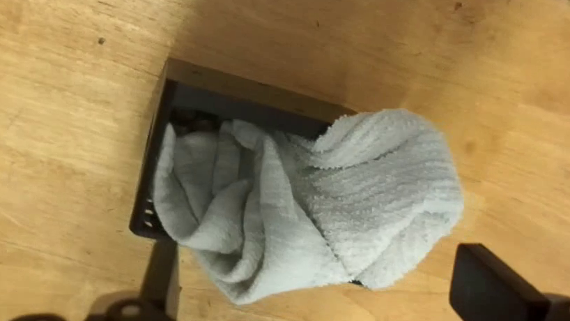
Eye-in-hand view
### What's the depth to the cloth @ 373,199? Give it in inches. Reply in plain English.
The camera sees the cloth @ 373,199 at a depth of 9.3 inches.

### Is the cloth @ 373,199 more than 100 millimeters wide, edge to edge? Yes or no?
no

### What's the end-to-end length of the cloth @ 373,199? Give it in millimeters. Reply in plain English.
The estimated length of the cloth @ 373,199 is 142 millimeters.

